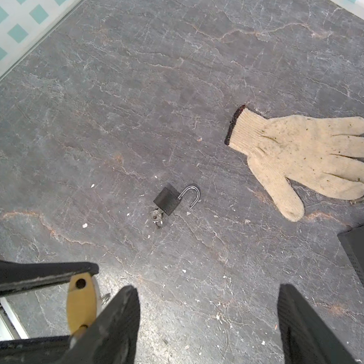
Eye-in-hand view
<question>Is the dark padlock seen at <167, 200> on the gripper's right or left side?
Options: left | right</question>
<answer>left</answer>
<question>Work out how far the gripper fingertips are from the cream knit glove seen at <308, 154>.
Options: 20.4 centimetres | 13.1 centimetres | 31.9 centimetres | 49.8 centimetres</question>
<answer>31.9 centimetres</answer>
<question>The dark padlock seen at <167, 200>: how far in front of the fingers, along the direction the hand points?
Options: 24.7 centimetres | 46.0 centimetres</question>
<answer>24.7 centimetres</answer>
